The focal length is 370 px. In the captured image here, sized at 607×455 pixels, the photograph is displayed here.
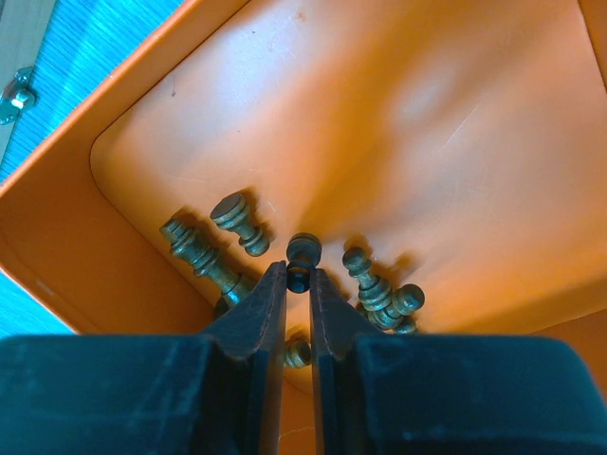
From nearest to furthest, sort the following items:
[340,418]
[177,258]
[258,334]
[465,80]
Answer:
[340,418] < [258,334] < [465,80] < [177,258]

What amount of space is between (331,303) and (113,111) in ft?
0.305

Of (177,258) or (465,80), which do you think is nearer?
(465,80)

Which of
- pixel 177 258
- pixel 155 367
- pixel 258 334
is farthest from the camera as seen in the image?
pixel 177 258

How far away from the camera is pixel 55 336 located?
3.4cm

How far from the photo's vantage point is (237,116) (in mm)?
139

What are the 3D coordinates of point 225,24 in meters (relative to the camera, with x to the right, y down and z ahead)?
(-0.026, -0.067, 0.122)

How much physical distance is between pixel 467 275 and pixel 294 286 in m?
0.079

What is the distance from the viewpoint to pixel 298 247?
0.517 feet

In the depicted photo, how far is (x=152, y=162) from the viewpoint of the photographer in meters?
0.153

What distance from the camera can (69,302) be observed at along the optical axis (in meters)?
0.127

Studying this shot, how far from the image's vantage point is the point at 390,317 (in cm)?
16.1

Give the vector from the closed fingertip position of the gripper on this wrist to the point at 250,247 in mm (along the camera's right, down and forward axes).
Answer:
(-20, -9, 9)

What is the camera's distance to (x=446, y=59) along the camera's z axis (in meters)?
0.121

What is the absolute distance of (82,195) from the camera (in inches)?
5.95

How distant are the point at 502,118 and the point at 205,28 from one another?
0.335 ft

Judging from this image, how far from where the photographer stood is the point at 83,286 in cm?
13.5

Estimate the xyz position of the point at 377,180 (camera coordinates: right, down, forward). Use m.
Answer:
(0.028, -0.018, 0.146)

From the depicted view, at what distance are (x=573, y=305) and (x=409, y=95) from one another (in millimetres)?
123

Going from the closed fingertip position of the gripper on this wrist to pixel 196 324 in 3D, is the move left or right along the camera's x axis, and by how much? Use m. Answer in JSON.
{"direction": "left", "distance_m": 0.048}

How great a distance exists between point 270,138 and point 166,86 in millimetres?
42

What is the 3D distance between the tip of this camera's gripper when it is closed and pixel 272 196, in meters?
0.033

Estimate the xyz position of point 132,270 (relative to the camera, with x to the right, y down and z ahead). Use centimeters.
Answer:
(-7.4, 1.9, 15.8)

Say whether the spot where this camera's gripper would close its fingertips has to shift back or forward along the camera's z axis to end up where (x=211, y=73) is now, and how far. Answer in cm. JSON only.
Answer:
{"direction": "back", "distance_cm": 1.8}

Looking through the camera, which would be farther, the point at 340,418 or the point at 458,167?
the point at 458,167

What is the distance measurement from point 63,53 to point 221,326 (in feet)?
0.405

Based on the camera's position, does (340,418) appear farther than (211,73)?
No
